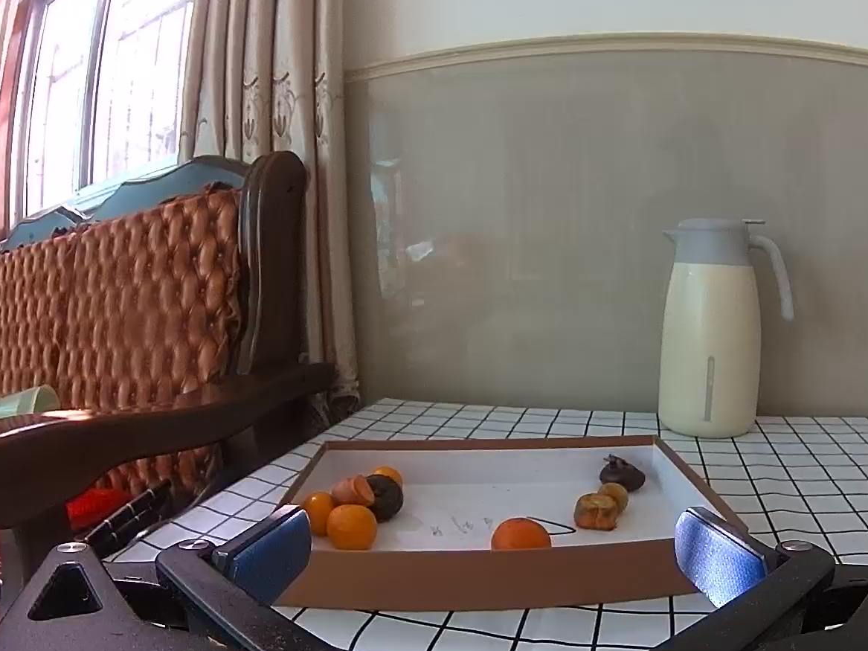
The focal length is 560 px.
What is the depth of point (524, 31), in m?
0.769
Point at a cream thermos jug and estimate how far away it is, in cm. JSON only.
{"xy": [712, 304], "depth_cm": 63.7}
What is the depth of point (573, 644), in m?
0.306
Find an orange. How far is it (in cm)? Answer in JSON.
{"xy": [352, 526], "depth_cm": 40.5}
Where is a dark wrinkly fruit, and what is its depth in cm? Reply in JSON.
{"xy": [621, 472], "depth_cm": 51.5}
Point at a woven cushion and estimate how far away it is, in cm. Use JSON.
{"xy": [154, 304], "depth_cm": 77.1}
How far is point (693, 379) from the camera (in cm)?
65.7
